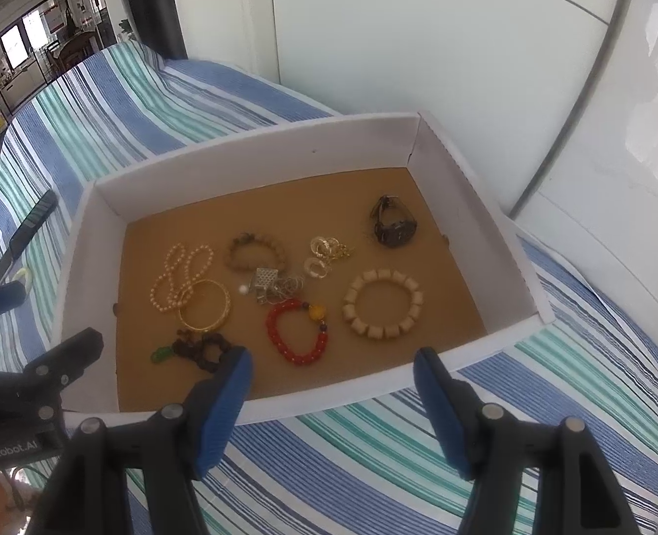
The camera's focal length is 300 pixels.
Operator: Tell me the distance from the viewpoint to the white cardboard box @ (86, 244).
Robot: Around 285 mm
Operator: Identify the one closer to the camera: the point at (205, 241) or the point at (294, 499).
Robot: The point at (294, 499)
Operator: dist the white cardboard box @ (86, 244) to the point at (520, 52)?
Robot: Around 572 mm
Operator: Please determine whether the point at (132, 181) is closer to the camera than the point at (520, 52). True or false?
Robot: False
Operator: Please estimate how far the point at (130, 182) lies from the point at (508, 241).
Robot: Around 459 mm
Operator: What's the depth of the point at (130, 182) in this frame?
Robot: Around 333 mm
Operator: So how far away from us is the point at (73, 236) in this picture?
Robot: Around 267 mm
